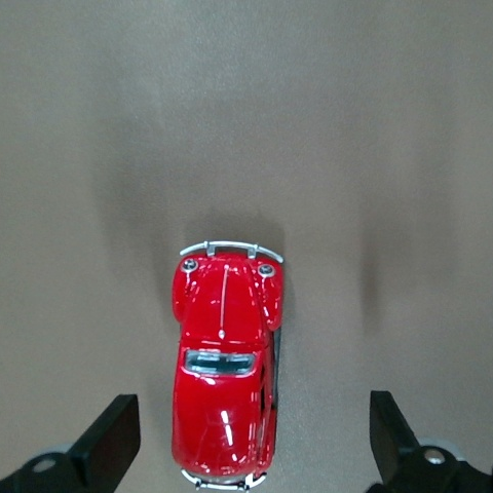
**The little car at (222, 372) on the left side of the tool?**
Yes

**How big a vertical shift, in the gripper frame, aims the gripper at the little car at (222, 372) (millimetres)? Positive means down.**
-19

